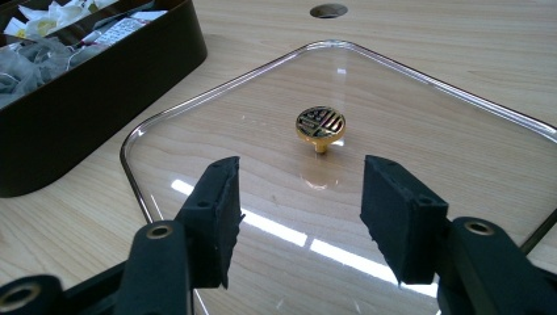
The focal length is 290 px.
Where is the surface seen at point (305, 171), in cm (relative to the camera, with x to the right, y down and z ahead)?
(1.9, 1.0, 20.2)

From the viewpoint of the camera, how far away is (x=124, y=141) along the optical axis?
0.809ft

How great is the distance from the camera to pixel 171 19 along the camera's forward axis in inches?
10.56

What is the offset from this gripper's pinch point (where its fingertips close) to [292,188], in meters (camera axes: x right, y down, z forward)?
(0.001, 0.014, 0.080)

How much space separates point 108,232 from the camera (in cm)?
18.7

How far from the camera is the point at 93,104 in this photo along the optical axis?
0.23 m

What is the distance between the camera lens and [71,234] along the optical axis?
0.622ft

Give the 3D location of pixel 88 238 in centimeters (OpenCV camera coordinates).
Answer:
(-12.4, 5.3, 18.6)

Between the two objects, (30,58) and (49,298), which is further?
(30,58)

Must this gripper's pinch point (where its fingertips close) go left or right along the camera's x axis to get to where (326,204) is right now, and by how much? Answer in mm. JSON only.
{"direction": "right", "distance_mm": 22}

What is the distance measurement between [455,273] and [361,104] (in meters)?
0.20

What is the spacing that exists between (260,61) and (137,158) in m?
0.16

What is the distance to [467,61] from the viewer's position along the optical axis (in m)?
0.27

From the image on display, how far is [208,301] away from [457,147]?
0.19m

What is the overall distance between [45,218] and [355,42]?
32.4 cm

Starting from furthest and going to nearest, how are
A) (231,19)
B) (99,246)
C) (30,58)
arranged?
(231,19) > (30,58) > (99,246)

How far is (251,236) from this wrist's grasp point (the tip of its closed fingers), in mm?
77

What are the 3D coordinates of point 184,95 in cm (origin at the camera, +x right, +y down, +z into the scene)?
(-9.3, -6.2, 28.4)

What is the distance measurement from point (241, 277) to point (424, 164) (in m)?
0.14

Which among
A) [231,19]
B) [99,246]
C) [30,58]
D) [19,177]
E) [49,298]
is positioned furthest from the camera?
[231,19]

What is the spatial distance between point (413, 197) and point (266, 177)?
0.14m

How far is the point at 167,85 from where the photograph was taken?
0.29 metres

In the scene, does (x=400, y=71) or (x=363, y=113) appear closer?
(x=363, y=113)

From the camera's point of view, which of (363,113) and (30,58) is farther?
(30,58)

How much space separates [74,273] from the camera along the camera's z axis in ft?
0.56

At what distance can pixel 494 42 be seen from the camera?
0.28 meters

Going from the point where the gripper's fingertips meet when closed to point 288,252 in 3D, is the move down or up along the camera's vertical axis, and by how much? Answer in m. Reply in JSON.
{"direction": "down", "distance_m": 0.048}
